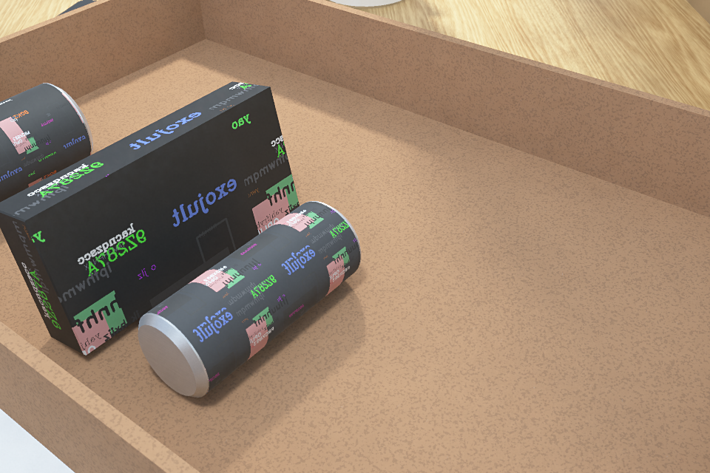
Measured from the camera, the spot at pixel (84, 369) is 46.1 centimeters away.
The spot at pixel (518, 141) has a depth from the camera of 62.6 centimeters.
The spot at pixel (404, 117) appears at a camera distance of 67.6 centimeters.
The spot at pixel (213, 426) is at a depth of 42.5 centimeters.
